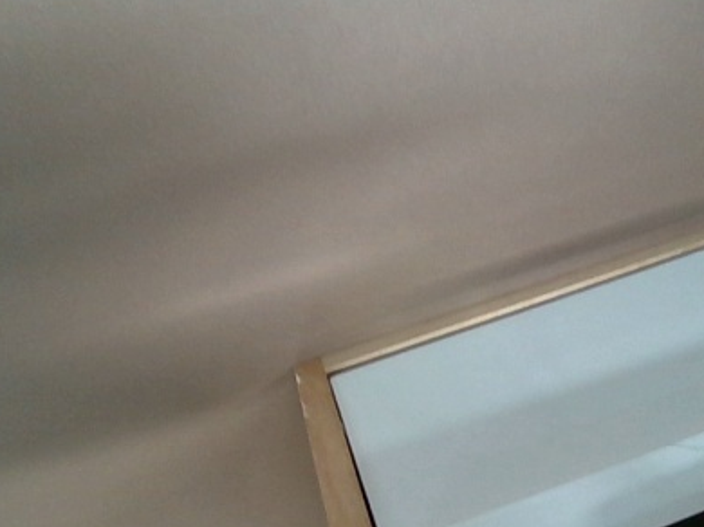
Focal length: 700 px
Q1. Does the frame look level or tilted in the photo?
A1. The frame looks tilted in the photo.

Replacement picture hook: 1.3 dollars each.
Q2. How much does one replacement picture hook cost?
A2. One replacement picture hook costs 1.3 dollars.

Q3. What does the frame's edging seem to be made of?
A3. Light-coloured wood

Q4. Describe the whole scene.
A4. A plain beige-grey surface with soft bands of light and shadow fills most of the view. At the lower right is the corner of a light wooden frame around a pale, slightly shiny panel. A small dark patch shows at the bottom right corner.

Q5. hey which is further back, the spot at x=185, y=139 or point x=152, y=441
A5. Point x=152, y=441.

